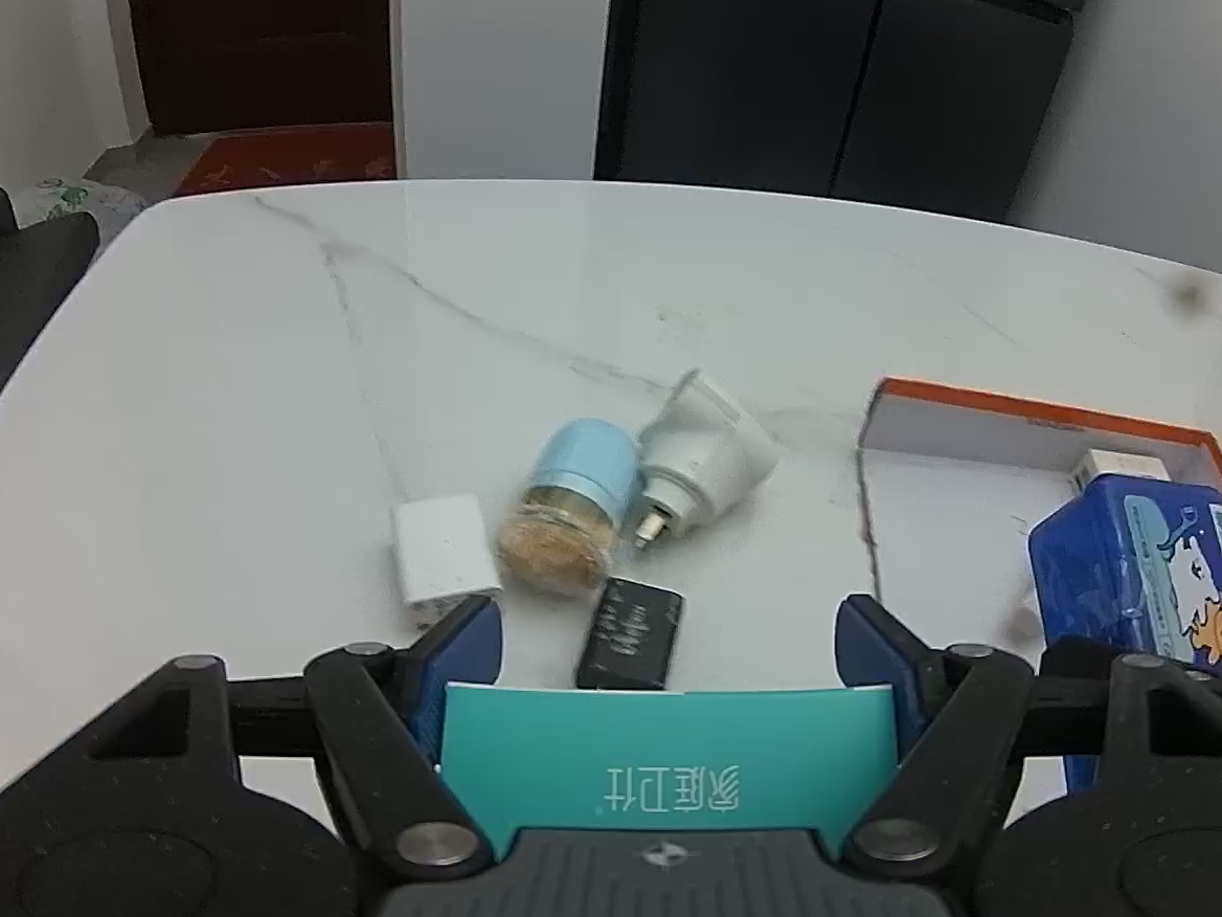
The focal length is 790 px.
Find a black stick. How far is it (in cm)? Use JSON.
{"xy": [630, 634], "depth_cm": 30.5}
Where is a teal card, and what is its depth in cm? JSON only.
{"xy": [670, 755], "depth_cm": 10.3}
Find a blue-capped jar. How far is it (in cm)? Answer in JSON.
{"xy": [565, 509], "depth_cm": 31.8}
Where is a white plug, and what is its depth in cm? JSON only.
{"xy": [445, 561], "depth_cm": 31.1}
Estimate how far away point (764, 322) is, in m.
0.494
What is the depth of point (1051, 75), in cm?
128.3
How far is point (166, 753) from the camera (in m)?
0.076
